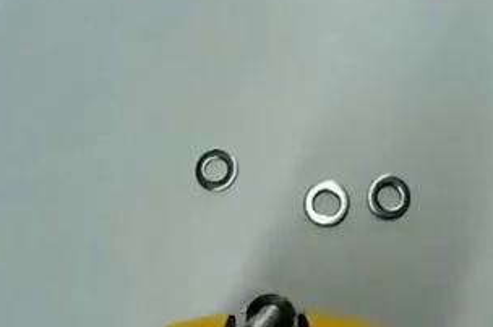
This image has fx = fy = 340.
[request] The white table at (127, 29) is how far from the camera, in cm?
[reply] approximately 19.3 centimeters
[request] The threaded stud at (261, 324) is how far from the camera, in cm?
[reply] approximately 12.1 centimeters
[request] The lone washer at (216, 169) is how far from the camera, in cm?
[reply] approximately 15.7 centimeters
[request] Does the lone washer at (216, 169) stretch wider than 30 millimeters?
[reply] no
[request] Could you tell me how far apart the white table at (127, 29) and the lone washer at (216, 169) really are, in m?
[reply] approximately 0.113 meters
